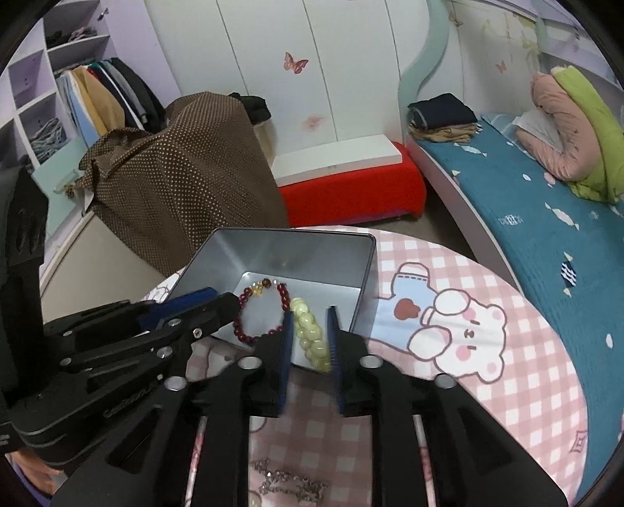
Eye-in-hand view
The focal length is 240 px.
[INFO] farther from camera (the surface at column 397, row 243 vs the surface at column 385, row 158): the surface at column 385, row 158
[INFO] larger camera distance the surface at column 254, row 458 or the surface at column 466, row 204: the surface at column 466, row 204
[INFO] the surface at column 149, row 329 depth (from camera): 121 mm
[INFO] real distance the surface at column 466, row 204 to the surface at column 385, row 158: 461 mm
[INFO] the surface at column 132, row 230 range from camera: 743 mm
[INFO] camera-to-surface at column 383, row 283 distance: 207 mm
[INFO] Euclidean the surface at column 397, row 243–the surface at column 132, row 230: 918 mm
